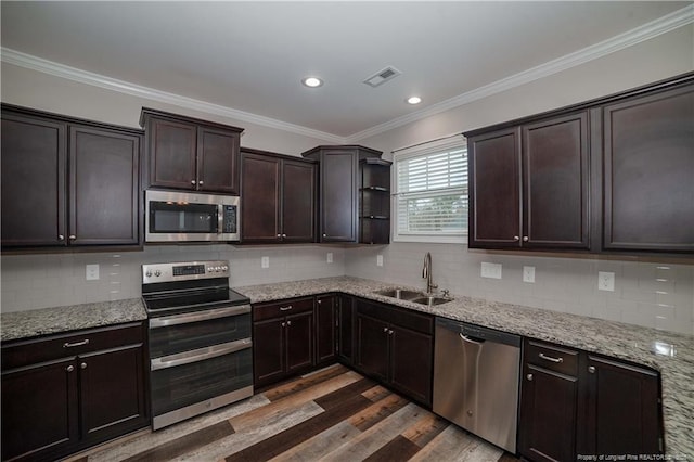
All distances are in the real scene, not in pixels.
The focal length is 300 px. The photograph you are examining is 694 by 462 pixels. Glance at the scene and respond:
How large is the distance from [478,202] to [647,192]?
1010mm

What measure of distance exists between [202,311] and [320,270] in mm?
1848

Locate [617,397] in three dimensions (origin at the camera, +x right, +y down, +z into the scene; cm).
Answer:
(147, 90, 164)

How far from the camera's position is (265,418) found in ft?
8.24

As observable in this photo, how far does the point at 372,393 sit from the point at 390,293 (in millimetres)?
1009

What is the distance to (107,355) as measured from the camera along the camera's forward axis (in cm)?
214

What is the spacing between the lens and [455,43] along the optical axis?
214 centimetres

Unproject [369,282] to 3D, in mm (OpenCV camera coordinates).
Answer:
(281, 651, 3818)

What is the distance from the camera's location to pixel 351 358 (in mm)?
3281

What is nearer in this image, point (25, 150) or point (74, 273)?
point (25, 150)

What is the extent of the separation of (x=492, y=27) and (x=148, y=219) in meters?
2.91

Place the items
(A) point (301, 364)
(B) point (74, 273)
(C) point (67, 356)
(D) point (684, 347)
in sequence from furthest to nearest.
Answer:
(A) point (301, 364) > (B) point (74, 273) > (C) point (67, 356) > (D) point (684, 347)

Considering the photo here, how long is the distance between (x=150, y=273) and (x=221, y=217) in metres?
0.80

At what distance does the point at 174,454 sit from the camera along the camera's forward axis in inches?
81.9

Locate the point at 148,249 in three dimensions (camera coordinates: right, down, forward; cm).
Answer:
(-187, 18, 283)

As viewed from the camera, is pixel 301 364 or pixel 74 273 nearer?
pixel 74 273

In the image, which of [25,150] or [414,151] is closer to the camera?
[25,150]

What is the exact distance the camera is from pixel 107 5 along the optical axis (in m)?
1.78

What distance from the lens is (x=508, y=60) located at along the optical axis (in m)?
2.34

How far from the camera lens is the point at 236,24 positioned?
1940 mm

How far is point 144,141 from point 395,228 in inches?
104

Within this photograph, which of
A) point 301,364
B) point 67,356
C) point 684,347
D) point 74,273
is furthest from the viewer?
point 301,364

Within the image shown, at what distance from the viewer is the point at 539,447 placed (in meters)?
1.93
